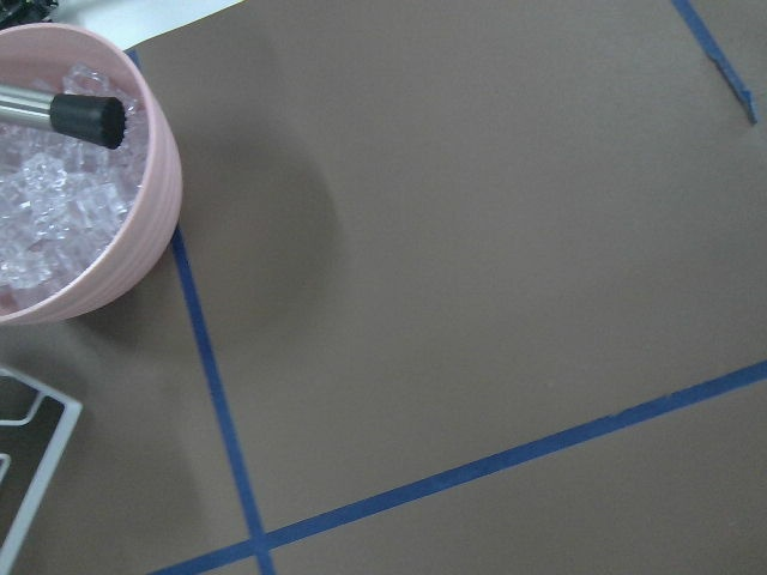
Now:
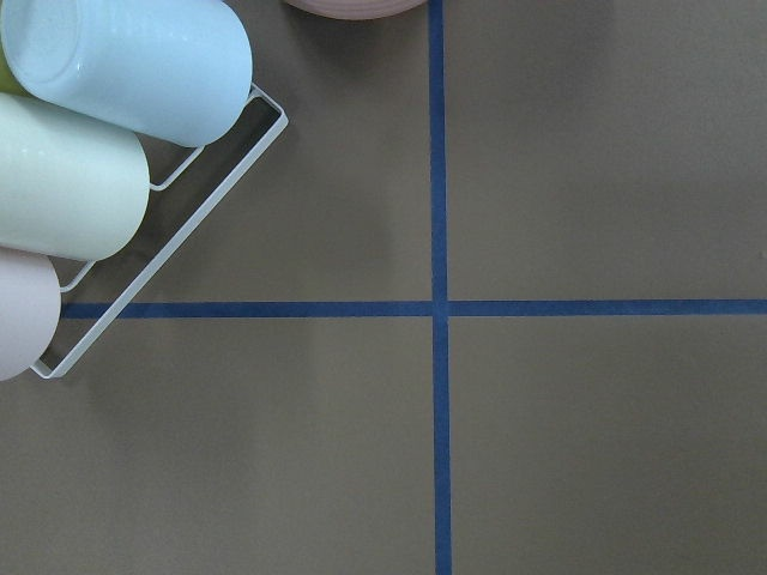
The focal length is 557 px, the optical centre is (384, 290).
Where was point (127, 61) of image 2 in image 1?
out of view
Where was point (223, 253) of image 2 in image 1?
[52, 553]
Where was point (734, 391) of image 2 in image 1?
[571, 536]
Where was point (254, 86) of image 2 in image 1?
[42, 388]
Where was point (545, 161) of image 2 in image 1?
[316, 362]
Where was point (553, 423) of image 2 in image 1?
out of view
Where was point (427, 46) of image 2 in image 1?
[183, 293]
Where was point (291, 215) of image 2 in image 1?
[103, 495]
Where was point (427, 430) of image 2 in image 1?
out of view
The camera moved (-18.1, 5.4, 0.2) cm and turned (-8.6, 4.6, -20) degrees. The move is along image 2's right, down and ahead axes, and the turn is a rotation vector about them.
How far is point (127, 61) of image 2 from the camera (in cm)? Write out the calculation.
Same point in image 1: out of view, so can't triangulate
Depth ≈ 22.0 cm
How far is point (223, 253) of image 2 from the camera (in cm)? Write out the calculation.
Same point in image 1: (52, 553)
Lens distortion: small
Corrected for the turn = (52, 553) rotated by (8.6, -4.6, 20) degrees = (-53, 335)
Disparity in x = -53 − 223 = -276 px
Pixels from centre = -53 − 384 = -437 px
Depth = (focal length × move right − pixels from centre × move ahead) / disparity = (557 × (-18.1) − (-437) × 0.2) / (-276) = (-10081.7 − (-87.4)) / (-276) = -9994.3 / (-276) = 36.2 cm
